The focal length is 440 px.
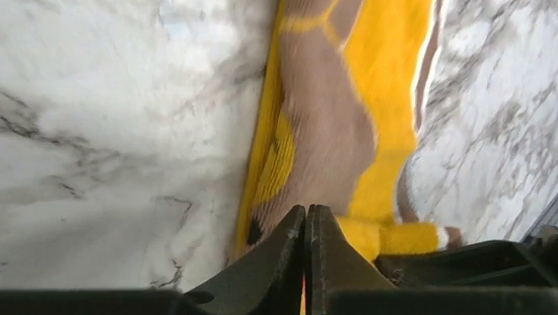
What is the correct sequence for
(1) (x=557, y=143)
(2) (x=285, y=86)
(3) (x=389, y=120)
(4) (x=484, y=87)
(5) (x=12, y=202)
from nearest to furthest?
(5) (x=12, y=202), (2) (x=285, y=86), (3) (x=389, y=120), (4) (x=484, y=87), (1) (x=557, y=143)

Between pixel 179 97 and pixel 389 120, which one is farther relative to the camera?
pixel 389 120

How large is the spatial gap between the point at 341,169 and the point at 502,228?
0.382 meters

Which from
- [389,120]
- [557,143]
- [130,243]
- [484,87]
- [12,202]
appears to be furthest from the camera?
[557,143]

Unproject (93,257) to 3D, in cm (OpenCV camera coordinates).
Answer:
(-6.1, 3.3, 15.3)

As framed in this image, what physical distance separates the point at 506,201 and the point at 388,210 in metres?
0.304

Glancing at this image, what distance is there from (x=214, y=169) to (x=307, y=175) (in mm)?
40

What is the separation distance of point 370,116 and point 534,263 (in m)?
0.114

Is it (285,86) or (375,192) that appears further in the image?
(375,192)

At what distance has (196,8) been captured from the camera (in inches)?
6.24

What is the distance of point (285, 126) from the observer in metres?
0.185

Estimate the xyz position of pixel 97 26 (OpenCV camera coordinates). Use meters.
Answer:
(-0.053, -0.039, 0.137)

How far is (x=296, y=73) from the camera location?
182 millimetres

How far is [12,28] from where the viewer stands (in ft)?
0.404

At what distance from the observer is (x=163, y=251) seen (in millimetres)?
171

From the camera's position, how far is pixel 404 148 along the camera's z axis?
0.248 metres

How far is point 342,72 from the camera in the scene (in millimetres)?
198

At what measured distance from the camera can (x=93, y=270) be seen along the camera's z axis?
0.505ft

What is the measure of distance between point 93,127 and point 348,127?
109 mm

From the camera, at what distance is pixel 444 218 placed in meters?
0.362

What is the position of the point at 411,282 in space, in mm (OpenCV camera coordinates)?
(67, 63, 215)

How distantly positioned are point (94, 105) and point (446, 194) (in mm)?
292

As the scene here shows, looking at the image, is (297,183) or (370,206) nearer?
(297,183)
